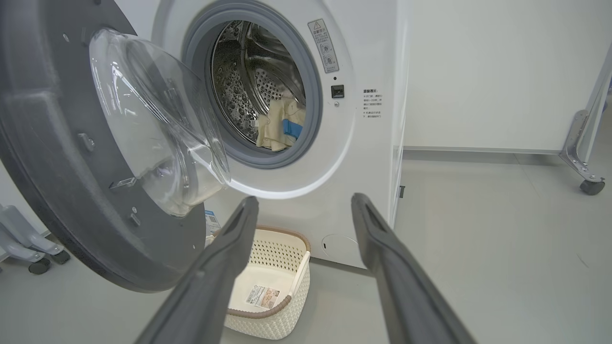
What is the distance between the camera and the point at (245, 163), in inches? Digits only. 22.5
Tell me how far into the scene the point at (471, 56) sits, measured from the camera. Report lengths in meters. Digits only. 0.771
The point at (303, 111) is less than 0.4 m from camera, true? no
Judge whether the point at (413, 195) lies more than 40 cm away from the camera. yes
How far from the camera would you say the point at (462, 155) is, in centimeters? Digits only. 102.4
